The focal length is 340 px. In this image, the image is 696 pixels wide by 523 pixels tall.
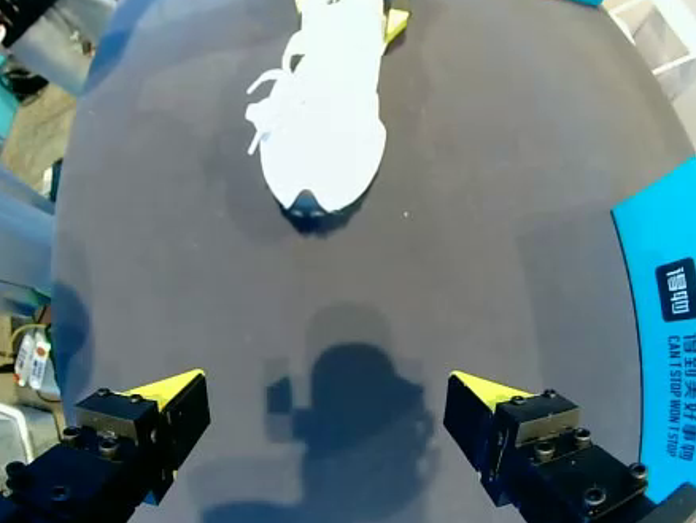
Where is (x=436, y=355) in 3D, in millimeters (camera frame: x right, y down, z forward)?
(73, 77, 263)

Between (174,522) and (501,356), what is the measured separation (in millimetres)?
356

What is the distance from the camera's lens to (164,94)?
12.71 inches

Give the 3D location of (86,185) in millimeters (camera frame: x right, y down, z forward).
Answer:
(-308, -90, 300)

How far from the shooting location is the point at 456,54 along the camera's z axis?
32.8 centimetres

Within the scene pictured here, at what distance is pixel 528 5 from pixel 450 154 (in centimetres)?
36.8

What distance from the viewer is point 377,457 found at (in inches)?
9.68

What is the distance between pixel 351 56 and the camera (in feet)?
0.799

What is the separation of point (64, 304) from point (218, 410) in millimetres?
219

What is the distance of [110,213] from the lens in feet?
0.956

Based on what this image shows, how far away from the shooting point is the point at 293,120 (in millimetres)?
243

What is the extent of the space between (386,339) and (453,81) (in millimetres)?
280

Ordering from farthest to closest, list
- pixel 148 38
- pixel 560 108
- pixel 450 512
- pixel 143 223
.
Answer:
pixel 148 38 > pixel 560 108 > pixel 143 223 > pixel 450 512

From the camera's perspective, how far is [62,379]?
0.831 ft

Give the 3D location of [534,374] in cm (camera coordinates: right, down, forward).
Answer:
(17.0, 10.2, 25.7)

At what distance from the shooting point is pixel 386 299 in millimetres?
273

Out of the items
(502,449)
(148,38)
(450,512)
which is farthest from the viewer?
(148,38)

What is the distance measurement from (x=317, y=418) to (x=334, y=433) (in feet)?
0.063

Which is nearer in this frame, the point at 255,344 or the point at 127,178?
the point at 255,344

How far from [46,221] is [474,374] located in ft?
2.697

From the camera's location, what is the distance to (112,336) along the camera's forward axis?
265mm

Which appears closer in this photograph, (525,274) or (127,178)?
(525,274)

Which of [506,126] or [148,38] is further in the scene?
[148,38]
